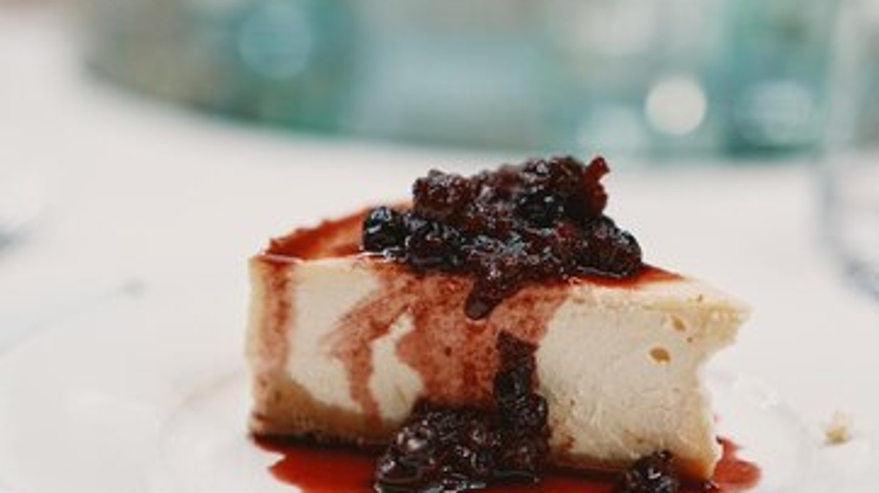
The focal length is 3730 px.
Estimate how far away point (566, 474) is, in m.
0.82
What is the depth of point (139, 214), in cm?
109.0
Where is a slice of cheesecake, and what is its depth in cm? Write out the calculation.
Position in the image: (462, 309)
Opposite edges: (253, 304), (729, 338)
Size in pixels = sqrt((729 - 253)**2 + (338 - 304)**2) = 477 px
Real size ~ 10.7 cm
Distance = focal length * real size / size in pixels = 3730 * 10.7 / 477 = 83.7 cm
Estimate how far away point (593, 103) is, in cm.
120.1
